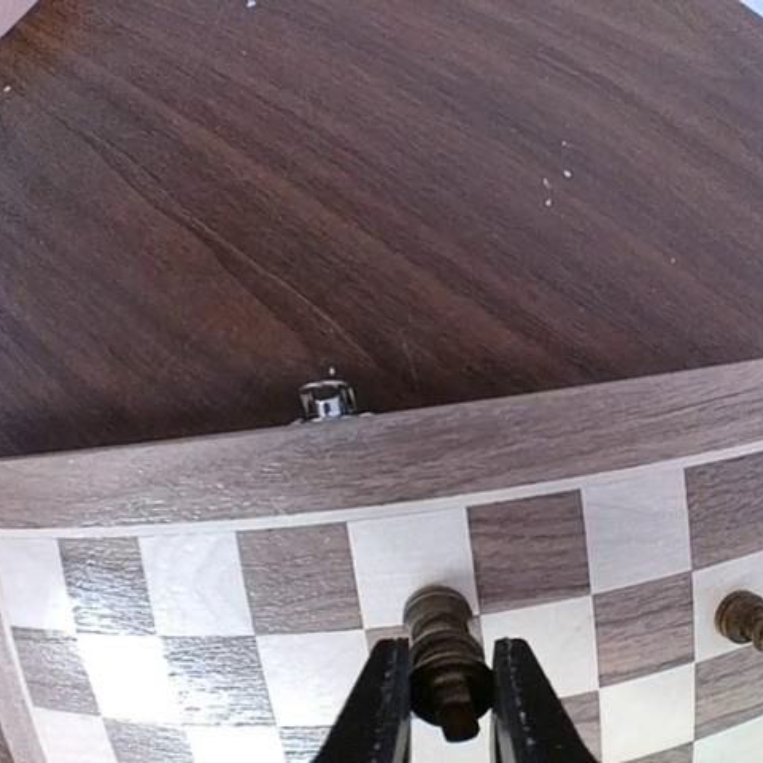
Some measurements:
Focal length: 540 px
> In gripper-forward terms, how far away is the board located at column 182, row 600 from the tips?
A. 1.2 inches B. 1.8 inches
A.
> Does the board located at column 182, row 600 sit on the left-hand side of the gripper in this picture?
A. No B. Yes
B.
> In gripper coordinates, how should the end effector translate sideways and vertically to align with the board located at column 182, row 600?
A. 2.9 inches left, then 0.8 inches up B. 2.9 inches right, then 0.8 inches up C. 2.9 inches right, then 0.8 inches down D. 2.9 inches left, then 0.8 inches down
D.
